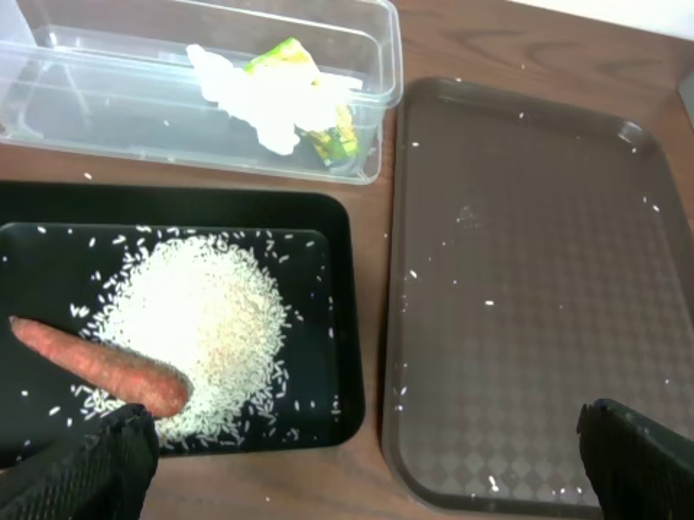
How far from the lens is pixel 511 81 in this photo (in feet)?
1.729

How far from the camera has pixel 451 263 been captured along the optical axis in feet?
1.317

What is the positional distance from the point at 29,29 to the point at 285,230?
0.910 feet

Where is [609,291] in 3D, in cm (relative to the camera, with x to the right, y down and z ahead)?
(23.9, 2.8, 41.6)

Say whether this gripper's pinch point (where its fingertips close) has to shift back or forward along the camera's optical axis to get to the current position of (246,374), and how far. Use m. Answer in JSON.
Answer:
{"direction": "forward", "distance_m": 0.236}

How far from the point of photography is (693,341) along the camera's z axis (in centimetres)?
40.5

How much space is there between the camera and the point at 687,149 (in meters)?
0.525

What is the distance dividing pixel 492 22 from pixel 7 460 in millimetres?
636

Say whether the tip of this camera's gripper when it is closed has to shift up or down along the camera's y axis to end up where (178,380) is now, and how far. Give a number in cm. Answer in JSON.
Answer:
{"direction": "down", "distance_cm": 4.4}

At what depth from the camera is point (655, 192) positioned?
480mm

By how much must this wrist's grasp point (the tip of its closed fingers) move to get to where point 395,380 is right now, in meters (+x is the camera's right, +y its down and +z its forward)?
(0.033, 0.056, 0.252)

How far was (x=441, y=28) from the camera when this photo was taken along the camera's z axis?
21.78 inches

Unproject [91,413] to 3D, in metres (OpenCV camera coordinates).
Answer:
(-0.164, 0.099, 0.306)

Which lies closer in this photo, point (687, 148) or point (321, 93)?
point (321, 93)

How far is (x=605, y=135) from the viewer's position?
50.7 centimetres

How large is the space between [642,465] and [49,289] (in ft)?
1.218

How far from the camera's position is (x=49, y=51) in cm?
30.8

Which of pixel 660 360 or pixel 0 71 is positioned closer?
pixel 0 71

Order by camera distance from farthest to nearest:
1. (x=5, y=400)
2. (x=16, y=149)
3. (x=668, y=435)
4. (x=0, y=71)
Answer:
(x=16, y=149) → (x=0, y=71) → (x=5, y=400) → (x=668, y=435)

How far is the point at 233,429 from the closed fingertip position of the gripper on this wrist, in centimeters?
24.6

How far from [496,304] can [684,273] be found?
0.207 meters

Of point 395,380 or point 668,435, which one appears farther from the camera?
point 395,380

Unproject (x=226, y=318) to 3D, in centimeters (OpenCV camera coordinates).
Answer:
(-8.8, 4.3, 34.5)

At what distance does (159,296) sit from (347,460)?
17.8 centimetres

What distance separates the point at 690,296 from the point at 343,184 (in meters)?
0.343

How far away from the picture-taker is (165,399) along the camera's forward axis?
0.961 ft

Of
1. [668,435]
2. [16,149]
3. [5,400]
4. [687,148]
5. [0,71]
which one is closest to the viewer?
[668,435]
